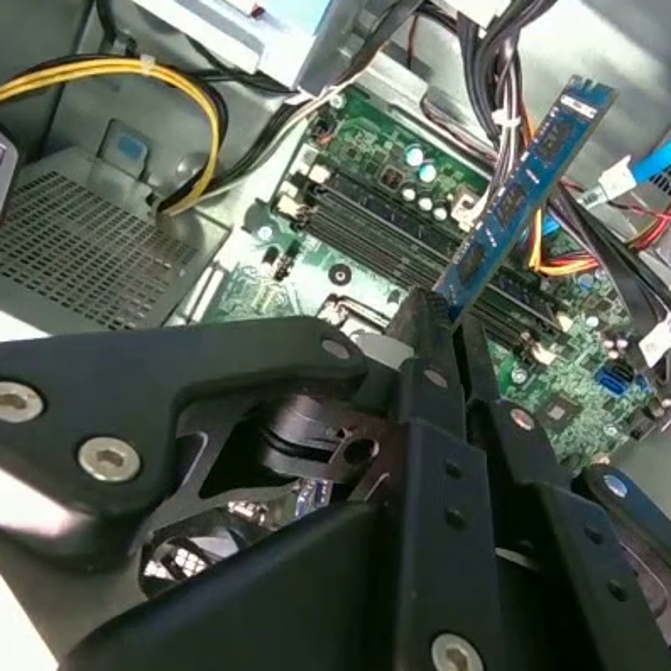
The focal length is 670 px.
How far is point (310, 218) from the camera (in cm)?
32.9
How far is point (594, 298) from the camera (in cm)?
35.1
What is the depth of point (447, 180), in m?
0.323
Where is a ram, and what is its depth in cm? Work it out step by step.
Location: (531, 181)
Endpoints: (449, 304), (596, 83)
Apparent size = sqrt((596 - 449)^2 + (304 - 83)^2) = 265 px
True size: about 6.0 cm
Distance = focal length * true size / apparent size = 670 * 6.0 / 265 = 15.2 cm
